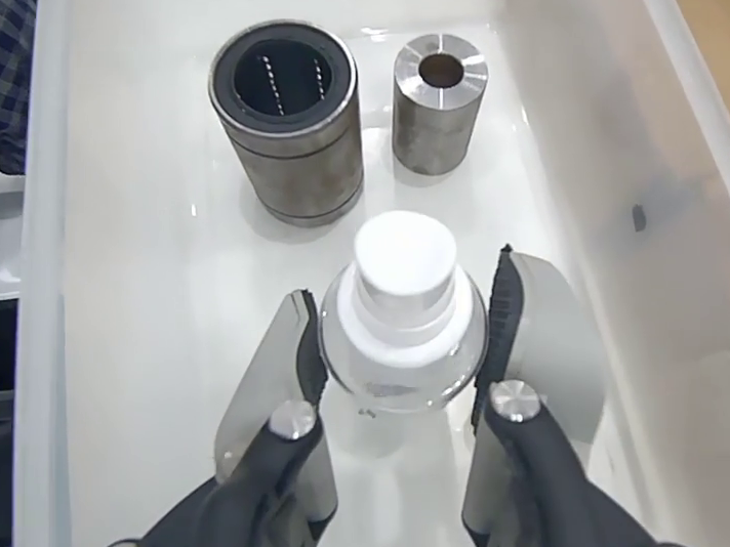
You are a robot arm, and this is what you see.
**I want to know how far the bearing is from the camera. Use meters. A rough figure will do. Tell me briefly.**
Close to 0.16 m.

**ok so the bushing and the bin, which one is further away from the camera in this shot
Answer in a sentence.**
The bushing is farther.

**How long do you think the bushing is? Use meters. A rough figure will do. Answer in a sentence.**
I'd say 0.06 m.

**need width of the bushing
Use meters. A rough figure will do. Answer in a sentence.**
It measures about 0.04 m.

